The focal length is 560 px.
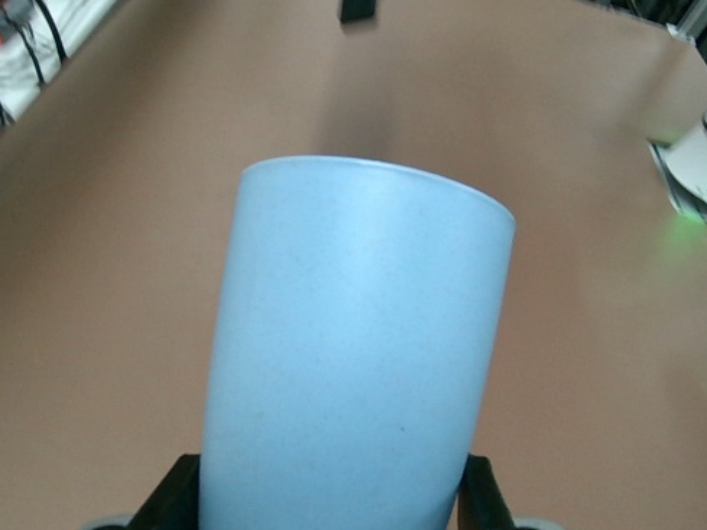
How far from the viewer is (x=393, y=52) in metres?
0.983

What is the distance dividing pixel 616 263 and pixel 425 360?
716 mm

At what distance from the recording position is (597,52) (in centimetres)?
120.8

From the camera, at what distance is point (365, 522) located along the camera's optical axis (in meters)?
0.119

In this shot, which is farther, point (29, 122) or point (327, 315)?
point (29, 122)

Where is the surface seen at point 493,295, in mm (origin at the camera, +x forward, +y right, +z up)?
(133, 34, -7)

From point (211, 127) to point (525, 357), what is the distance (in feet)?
1.588

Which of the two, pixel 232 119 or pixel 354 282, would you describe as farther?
pixel 232 119

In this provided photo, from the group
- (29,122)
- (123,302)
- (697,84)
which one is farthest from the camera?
(697,84)

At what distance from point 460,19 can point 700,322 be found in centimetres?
75.9

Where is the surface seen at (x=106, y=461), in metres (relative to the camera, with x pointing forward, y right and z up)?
(0.443, -0.194, -0.155)

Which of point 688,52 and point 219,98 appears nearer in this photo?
point 219,98

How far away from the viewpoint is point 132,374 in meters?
0.495

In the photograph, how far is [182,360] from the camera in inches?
20.24

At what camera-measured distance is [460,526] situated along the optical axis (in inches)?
5.78

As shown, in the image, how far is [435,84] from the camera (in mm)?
946

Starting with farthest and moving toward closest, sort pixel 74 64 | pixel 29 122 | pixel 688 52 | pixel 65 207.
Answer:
pixel 688 52, pixel 74 64, pixel 29 122, pixel 65 207

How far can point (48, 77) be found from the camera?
2.376 feet

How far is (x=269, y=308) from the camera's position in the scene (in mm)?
121

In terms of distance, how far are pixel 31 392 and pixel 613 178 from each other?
841 mm

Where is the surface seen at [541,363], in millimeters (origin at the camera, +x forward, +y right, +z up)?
(609, 207, -108)

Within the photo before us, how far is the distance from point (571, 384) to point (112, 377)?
460 mm
